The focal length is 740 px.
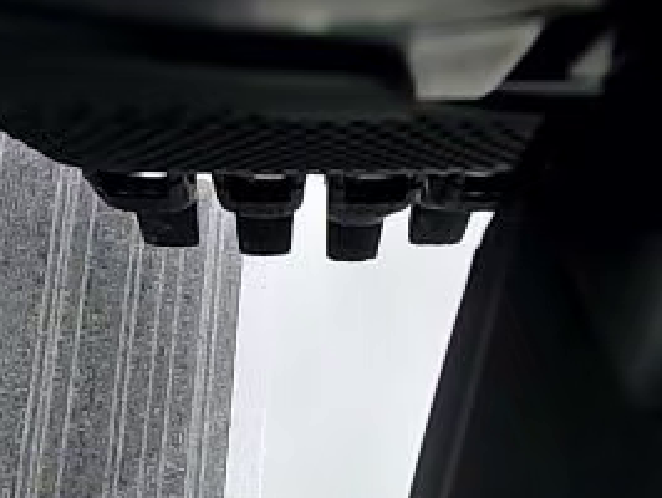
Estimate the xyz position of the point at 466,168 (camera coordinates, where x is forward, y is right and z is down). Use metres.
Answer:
(0.076, 0.013, -0.008)

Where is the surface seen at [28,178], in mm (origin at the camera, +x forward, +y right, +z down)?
(663, -265, -61)

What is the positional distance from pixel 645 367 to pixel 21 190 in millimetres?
674

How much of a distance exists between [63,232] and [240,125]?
2.073 feet

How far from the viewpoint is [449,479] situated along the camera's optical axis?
0.062m

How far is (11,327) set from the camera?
61.3 centimetres

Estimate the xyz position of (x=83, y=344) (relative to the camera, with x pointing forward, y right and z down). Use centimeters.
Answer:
(63.4, -21.4, 8.2)

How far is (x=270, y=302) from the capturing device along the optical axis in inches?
24.83

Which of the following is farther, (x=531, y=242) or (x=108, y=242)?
(x=108, y=242)

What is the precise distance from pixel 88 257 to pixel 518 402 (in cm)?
64.5

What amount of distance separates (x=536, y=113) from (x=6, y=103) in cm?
4.5

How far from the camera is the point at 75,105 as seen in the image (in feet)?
0.222

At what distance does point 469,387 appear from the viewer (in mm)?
63

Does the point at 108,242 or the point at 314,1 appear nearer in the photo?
the point at 314,1

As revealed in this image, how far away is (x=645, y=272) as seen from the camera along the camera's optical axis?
0.053m

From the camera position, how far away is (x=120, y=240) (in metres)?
0.680

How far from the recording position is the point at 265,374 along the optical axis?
0.608 m

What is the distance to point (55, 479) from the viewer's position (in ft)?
1.924
